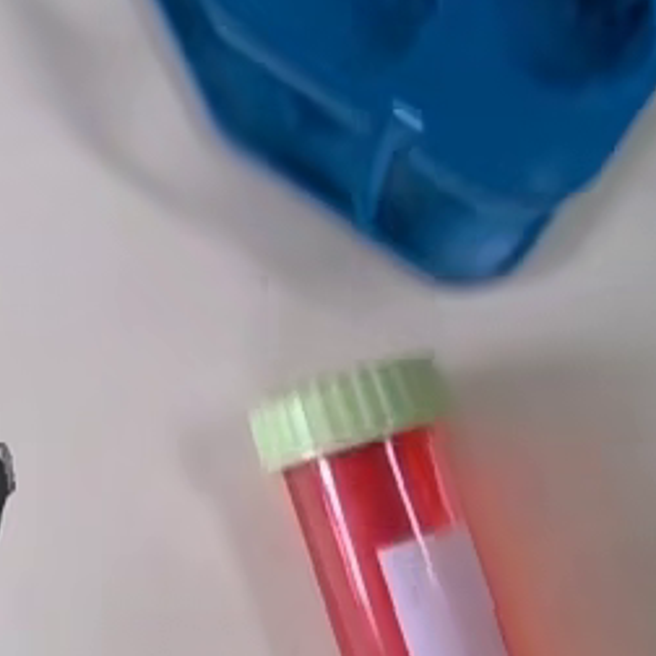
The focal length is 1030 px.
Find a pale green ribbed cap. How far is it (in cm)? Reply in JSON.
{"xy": [368, 402], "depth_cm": 17.5}
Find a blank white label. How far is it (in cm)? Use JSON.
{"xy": [438, 589], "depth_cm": 16.7}
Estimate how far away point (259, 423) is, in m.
0.182
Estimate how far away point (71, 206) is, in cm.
20.1
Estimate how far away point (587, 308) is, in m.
0.197
